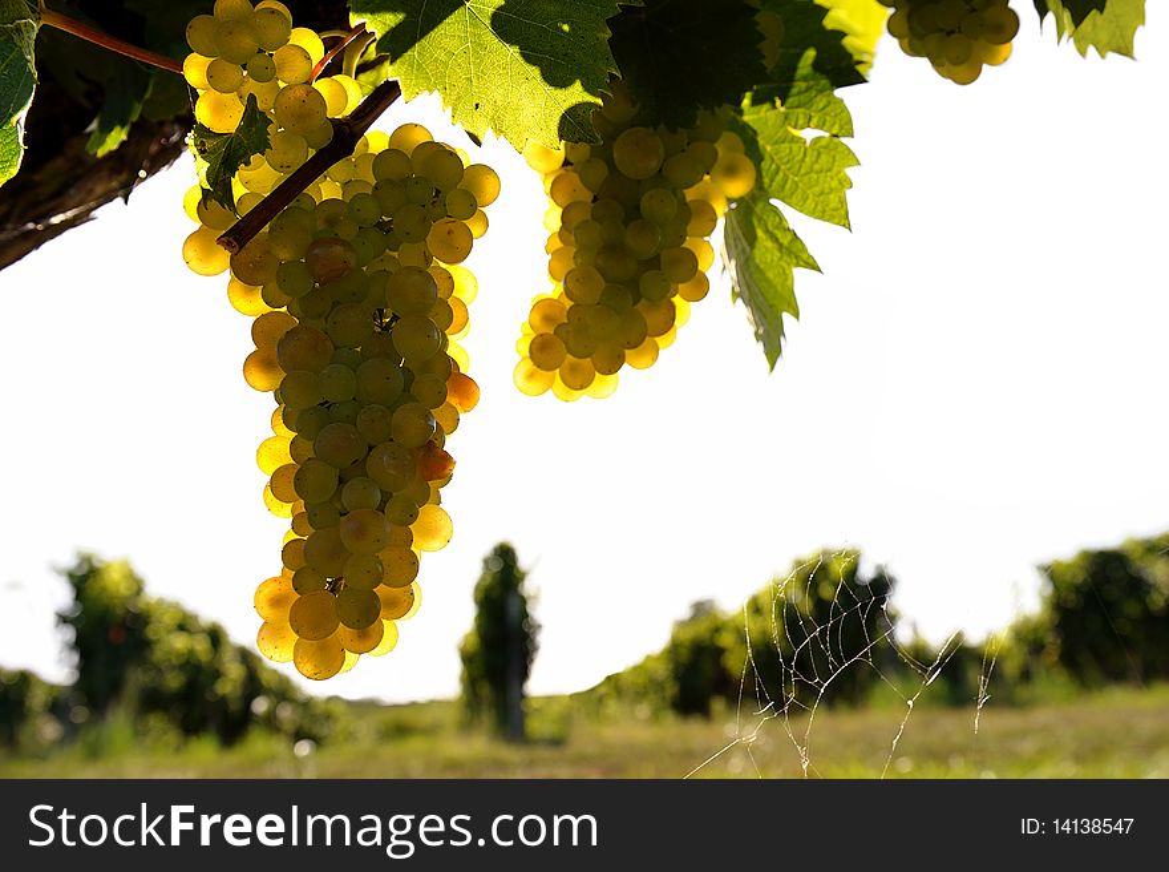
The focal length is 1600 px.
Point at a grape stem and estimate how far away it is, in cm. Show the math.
Location: (312, 166)
Opposite edges: (225, 247), (397, 84)
Span in the image = √((397 − 225)² + (247 − 84)²) = 237 px
Physical span ≈ 7.1 cm
Distance = focal length × physical span ÷ span in the image = 1600 × 7.1 ÷ 237 = 47.9 cm
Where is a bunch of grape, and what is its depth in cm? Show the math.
Location: (626, 246)
Opposite edges: (557, 395), (703, 113)
Span in the image = √((703 − 557)² + (395 − 113)²) = 318 px
Physical span ≈ 11.6 cm
Distance = focal length × physical span ÷ span in the image = 1600 × 11.6 ÷ 318 = 58.4 cm
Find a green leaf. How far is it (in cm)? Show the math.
Location: (764, 266)
Opposite edges: (752, 192), (773, 368)
Span in the image = √((773 − 752)² + (368 − 192)²) = 177 px
Physical span ≈ 7.0 cm
Distance = focal length × physical span ÷ span in the image = 1600 × 7.0 ÷ 177 = 63.3 cm
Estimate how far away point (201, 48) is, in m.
0.489
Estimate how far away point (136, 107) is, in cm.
61.4
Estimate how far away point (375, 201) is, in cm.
49.6
